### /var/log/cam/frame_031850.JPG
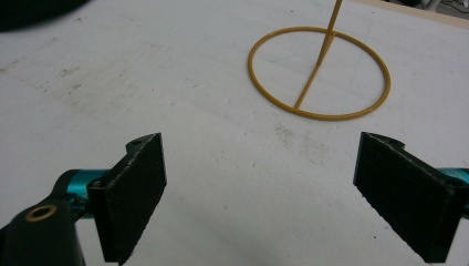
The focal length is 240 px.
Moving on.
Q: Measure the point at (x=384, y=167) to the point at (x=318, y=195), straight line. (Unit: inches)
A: 4 inches
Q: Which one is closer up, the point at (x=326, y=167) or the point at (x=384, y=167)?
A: the point at (x=384, y=167)
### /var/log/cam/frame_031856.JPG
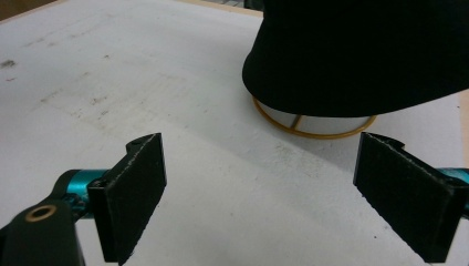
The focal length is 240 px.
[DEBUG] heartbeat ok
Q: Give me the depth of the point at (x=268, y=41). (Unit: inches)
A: 9 inches
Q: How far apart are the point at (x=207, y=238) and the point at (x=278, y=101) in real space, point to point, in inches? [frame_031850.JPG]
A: 6 inches
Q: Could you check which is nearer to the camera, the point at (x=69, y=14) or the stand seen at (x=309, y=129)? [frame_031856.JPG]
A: the stand seen at (x=309, y=129)
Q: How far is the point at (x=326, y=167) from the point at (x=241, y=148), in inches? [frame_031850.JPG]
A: 3 inches
